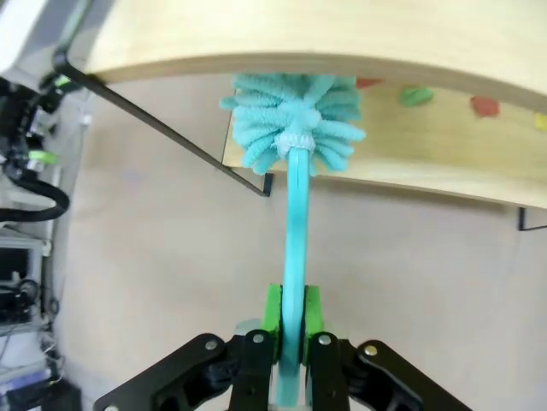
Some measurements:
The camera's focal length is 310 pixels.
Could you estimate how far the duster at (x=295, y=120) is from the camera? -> about 134 millimetres
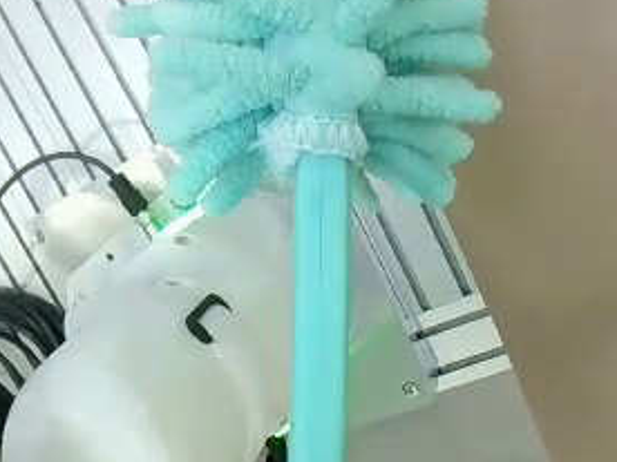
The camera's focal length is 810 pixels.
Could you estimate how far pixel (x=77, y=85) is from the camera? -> about 562 millimetres
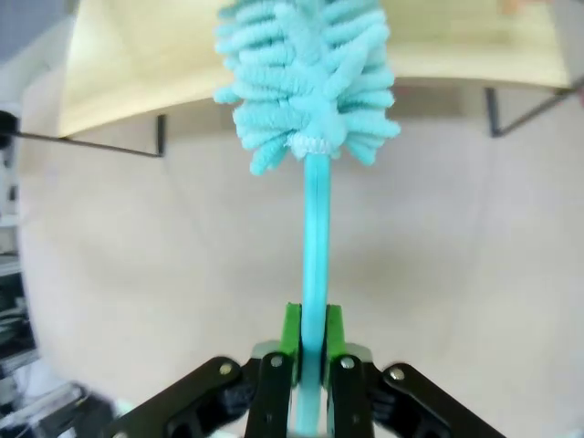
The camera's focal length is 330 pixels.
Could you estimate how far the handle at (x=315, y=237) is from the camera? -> about 128 millimetres
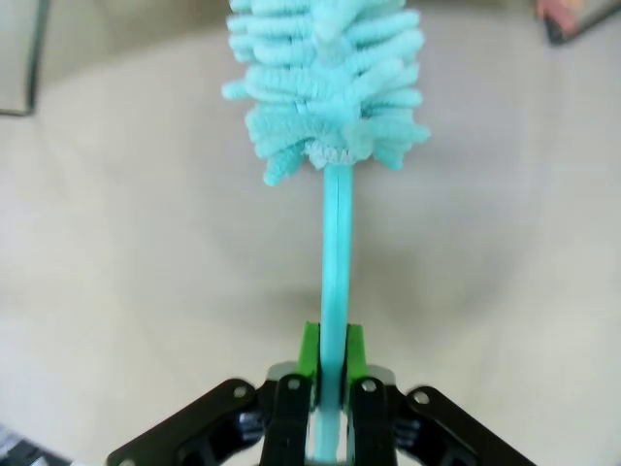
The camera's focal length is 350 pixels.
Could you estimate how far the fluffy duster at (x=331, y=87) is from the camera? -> about 118 millimetres
